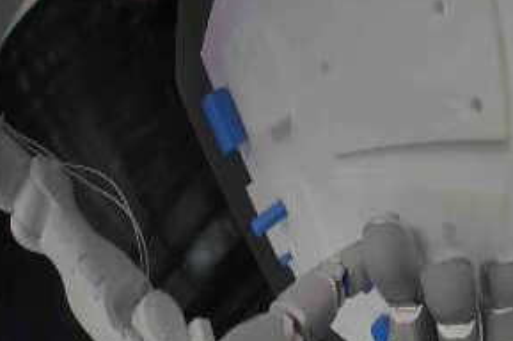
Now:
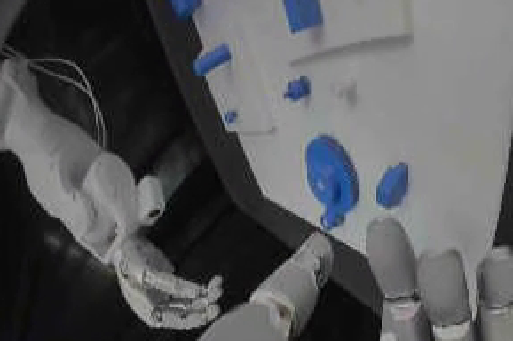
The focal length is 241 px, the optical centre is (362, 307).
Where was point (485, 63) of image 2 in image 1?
out of view
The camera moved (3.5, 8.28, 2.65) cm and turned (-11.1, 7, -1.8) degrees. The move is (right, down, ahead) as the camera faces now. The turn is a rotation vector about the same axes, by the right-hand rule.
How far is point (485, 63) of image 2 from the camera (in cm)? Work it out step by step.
In image 1: out of view, so can't triangulate
Depth by eye ≈ 8.0 cm
